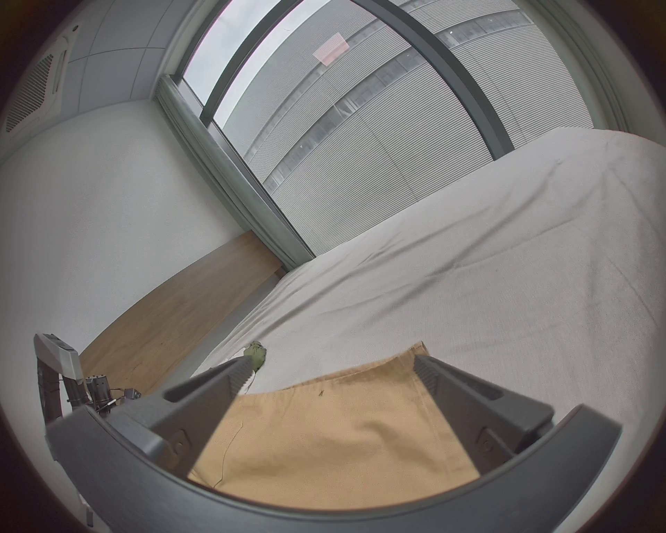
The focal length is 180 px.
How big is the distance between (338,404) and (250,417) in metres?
0.154

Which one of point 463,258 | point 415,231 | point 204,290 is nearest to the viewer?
point 463,258

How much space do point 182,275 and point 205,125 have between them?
1261 millimetres

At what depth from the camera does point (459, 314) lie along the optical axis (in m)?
0.190

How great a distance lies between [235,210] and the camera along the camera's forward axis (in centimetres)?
127.6

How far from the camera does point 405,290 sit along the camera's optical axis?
0.998 ft

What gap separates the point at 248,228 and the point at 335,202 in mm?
741

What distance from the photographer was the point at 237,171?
1.122 meters

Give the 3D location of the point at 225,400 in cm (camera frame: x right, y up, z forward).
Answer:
(-4.8, -6.0, 6.2)

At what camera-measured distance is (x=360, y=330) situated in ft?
0.978

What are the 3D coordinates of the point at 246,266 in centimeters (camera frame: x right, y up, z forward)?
(-61.1, 0.7, 121.2)

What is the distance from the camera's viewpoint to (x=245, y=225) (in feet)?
4.430

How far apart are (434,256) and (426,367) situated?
0.304 meters

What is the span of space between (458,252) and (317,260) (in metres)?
0.906

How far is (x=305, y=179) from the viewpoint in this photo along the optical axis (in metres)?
1.131

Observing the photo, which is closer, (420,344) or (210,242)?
(420,344)

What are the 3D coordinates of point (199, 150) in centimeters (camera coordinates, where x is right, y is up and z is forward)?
(-105.3, 92.7, 106.3)

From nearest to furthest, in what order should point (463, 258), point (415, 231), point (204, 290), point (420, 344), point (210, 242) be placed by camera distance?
1. point (420, 344)
2. point (463, 258)
3. point (415, 231)
4. point (204, 290)
5. point (210, 242)

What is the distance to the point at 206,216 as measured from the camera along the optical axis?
1180 millimetres

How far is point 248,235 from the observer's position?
1327 mm

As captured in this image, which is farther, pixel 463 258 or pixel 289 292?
pixel 289 292

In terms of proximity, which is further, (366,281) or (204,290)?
(204,290)

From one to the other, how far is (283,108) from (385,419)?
147.0 centimetres
